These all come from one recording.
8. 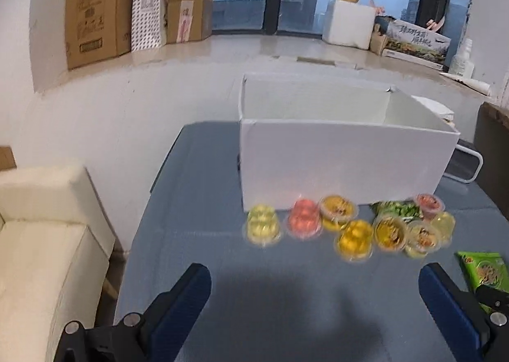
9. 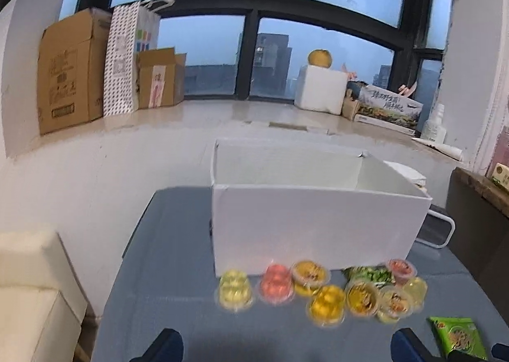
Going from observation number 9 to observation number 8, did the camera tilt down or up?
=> down
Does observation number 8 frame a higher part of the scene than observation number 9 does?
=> no
